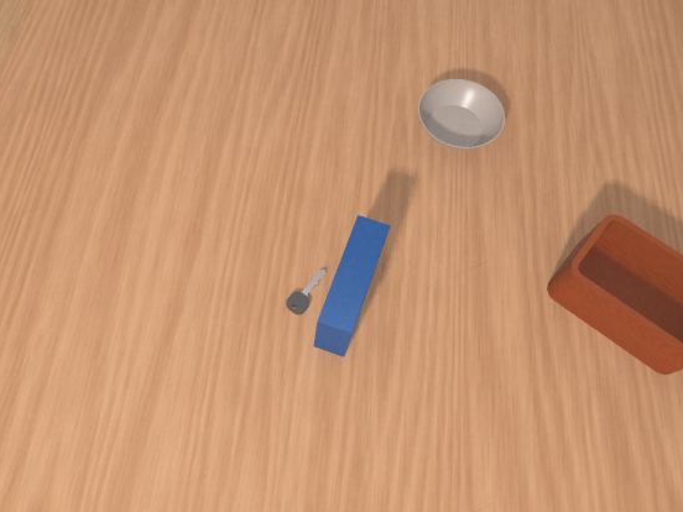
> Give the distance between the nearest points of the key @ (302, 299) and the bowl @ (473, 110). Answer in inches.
6 in.
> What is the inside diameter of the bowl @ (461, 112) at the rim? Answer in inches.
3 in.
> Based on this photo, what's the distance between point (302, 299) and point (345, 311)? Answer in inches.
3 in.
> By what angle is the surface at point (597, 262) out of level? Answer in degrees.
0°.
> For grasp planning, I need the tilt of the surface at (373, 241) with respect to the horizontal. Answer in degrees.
0°.
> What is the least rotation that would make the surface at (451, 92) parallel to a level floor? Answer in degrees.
54°.
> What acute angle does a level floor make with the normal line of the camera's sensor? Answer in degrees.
63°.
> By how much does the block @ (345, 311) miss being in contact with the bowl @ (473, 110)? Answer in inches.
5 in.
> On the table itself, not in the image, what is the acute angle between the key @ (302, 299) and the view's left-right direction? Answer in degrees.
55°.
